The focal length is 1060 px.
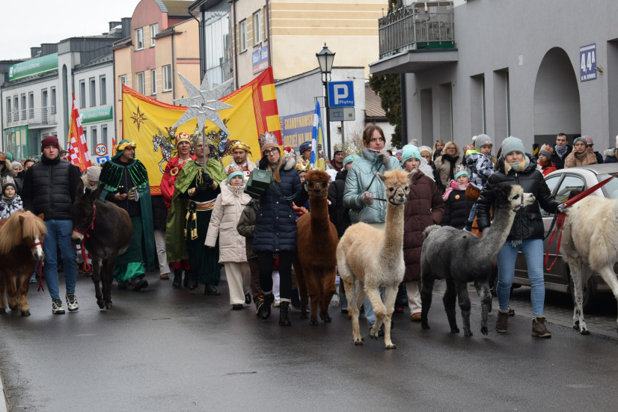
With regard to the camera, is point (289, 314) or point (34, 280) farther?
point (34, 280)

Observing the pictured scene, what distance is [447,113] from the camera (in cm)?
3004

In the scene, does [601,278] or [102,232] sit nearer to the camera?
[601,278]

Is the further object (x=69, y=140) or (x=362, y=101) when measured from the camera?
(x=362, y=101)

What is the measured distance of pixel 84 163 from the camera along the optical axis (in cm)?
2595

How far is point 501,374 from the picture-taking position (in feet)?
29.1

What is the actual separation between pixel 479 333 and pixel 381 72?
20.3 meters

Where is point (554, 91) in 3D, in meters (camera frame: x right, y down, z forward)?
(5.48, -2.56, 23.61)

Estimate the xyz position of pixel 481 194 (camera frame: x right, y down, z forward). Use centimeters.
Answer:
(179, -12, 1095)

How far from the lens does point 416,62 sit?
28.0 meters

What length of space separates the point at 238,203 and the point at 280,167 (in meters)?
2.04

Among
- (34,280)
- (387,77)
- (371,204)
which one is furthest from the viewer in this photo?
(387,77)

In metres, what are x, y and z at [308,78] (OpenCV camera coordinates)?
(-0.01, -4.91, 40.97)

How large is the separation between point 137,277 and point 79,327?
13.9 ft

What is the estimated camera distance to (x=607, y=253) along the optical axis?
10.4 meters

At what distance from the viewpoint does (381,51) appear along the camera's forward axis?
30.6 m

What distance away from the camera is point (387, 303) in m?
10.6

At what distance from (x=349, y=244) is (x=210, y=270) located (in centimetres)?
542

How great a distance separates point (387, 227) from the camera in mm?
10297

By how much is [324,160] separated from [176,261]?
5115mm

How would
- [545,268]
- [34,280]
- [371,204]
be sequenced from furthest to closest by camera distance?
[34,280] > [545,268] > [371,204]

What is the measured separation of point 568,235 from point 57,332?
5839 mm

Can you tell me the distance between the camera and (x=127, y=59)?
75.7 m
